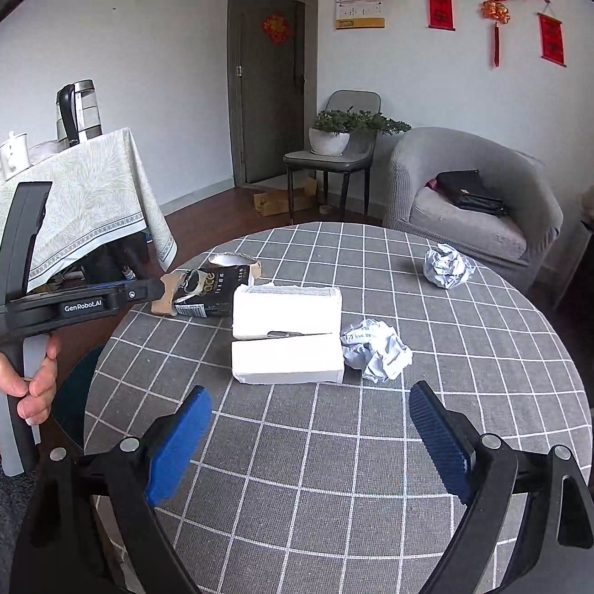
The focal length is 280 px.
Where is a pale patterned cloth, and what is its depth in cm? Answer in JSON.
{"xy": [100, 201], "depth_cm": 52.1}
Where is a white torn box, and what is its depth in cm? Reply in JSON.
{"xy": [286, 328], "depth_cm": 19.1}
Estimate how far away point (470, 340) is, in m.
0.234
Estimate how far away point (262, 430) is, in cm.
17.3
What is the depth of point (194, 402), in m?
0.097
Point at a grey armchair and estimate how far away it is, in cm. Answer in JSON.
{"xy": [514, 244], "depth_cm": 82.0}
